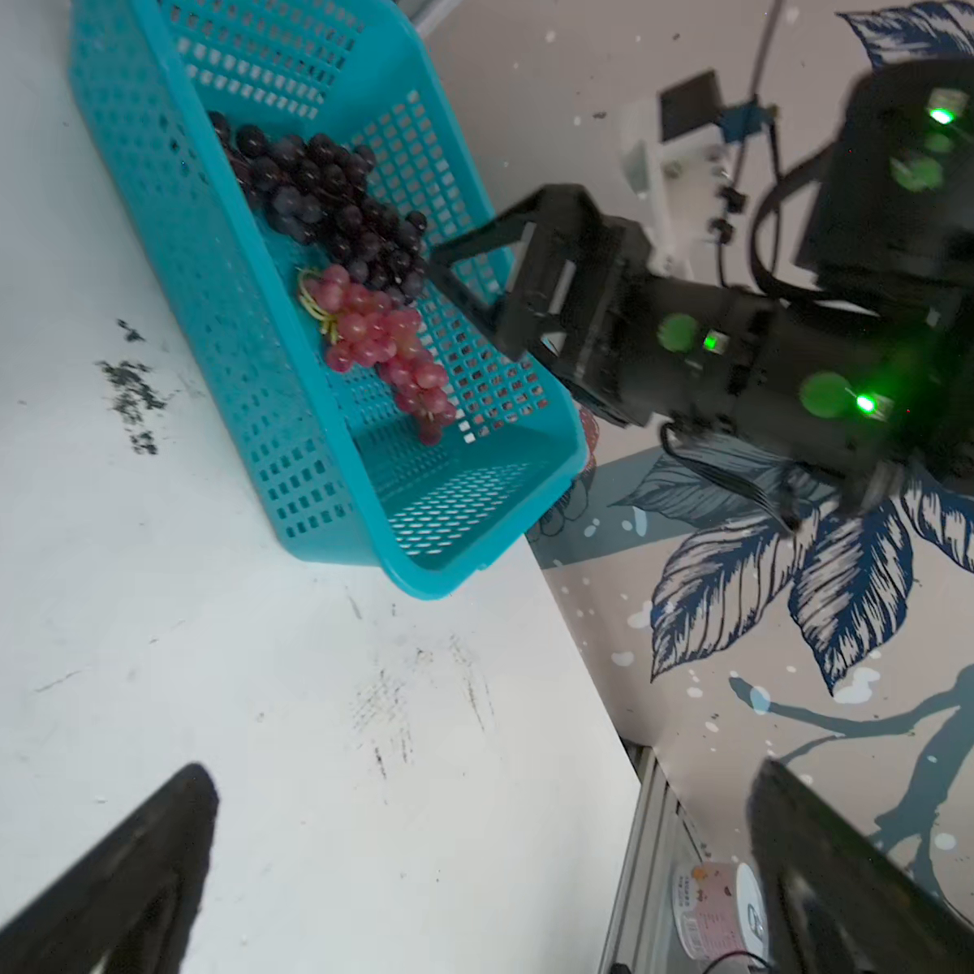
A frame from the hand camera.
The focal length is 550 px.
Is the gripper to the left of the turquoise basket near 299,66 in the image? No.
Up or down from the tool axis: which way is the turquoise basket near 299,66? Up.
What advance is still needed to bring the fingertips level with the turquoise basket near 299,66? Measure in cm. Around 40.3 centimetres.
